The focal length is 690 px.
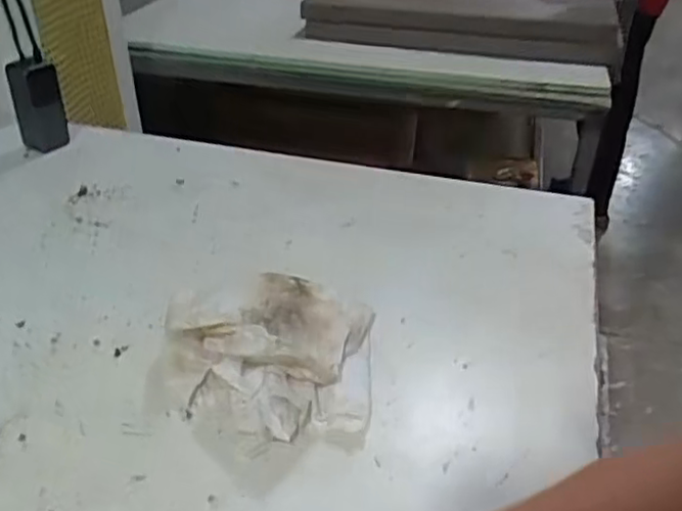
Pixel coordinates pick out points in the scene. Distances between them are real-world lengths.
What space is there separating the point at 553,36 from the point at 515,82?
16.7cm

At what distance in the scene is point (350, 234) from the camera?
0.886 m

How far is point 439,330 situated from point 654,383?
1.632m

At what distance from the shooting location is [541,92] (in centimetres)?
157.6

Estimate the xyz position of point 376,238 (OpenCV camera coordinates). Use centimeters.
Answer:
(4.5, -2.1, 88.5)

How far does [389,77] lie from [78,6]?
0.697 meters

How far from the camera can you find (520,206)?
0.950m

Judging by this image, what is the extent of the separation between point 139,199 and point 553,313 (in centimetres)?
54.6

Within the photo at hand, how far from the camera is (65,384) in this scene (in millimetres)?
639

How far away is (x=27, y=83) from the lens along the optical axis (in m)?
0.973

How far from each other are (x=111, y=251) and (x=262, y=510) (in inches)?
16.75

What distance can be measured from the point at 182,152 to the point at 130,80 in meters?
0.471

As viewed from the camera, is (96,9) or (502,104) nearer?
(96,9)

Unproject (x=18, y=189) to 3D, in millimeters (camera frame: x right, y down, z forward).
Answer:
(-438, -90, 929)

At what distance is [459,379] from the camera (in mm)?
674

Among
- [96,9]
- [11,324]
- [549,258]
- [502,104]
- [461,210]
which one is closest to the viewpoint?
[11,324]

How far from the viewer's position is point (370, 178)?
99.0 cm

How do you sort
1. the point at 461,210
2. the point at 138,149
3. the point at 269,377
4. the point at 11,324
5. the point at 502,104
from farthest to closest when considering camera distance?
the point at 502,104 > the point at 138,149 > the point at 461,210 > the point at 11,324 > the point at 269,377

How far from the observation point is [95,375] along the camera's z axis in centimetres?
65.3

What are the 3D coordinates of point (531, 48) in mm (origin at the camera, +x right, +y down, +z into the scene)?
(446, -487, 1646)

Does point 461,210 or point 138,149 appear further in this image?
point 138,149

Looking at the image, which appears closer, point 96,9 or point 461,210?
point 461,210

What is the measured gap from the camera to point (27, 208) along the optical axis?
889 mm
